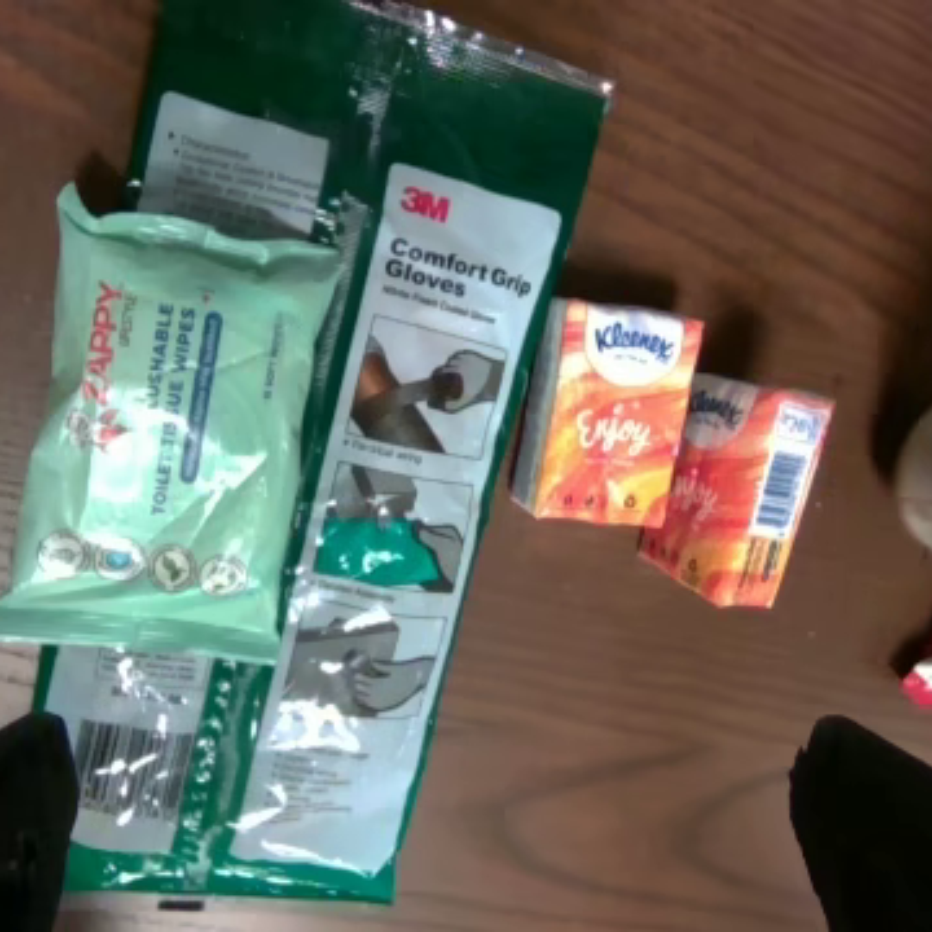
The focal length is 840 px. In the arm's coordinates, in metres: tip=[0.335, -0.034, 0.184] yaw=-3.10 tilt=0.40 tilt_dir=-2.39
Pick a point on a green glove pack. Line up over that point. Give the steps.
Green glove pack: pixel (368, 389)
Going straight down, the gripper lands at: (258, 476)
Error right in the image ≈ 0.037 m
Error up in the image ≈ 0.022 m
Image right, in the arm's axes = (cos(yaw), sin(yaw)) = (cos(-3.10), sin(-3.10)) = (-0.999, -0.042)
Image up, in the arm's axes = (-sin(yaw), cos(yaw)) = (0.042, -0.999)
Move = error right * image right + error up * image up = 0.037 * (-0.999, -0.042) + 0.022 * (0.042, -0.999) = (-0.036, -0.024) m
Target = tip + move = (0.335, -0.034) + (-0.036, -0.024) = (0.299, -0.058) m
Length of the move = sqrt((-0.036)^2 + (-0.024)^2) = 0.043 m
Already lined up (within 0.02 m)? 0.043 >= 0.02, so no
